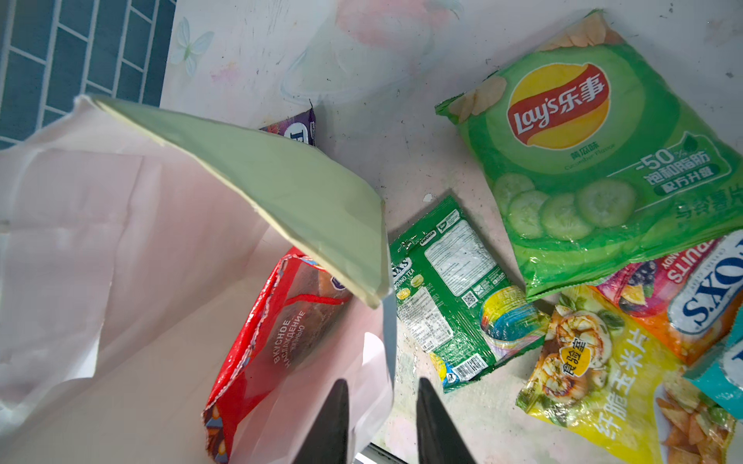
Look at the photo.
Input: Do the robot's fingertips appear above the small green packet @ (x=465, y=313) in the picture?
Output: no
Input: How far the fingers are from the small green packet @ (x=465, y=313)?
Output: 20.6 cm
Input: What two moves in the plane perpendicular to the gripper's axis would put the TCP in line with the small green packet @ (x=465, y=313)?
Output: 9.4 cm right; 10.0 cm down
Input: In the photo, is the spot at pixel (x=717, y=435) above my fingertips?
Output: no
